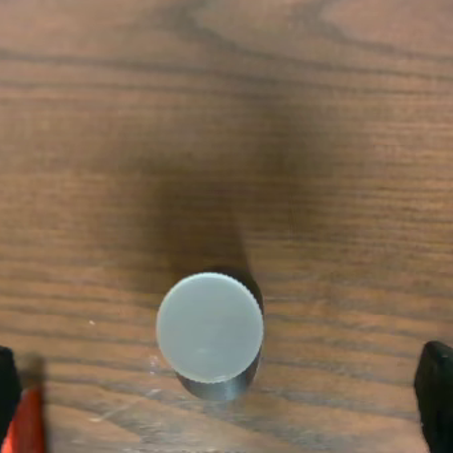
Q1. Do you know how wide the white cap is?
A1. That'd be about 2.8 centimetres.

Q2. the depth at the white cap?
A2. Its depth is about 11.7 centimetres.

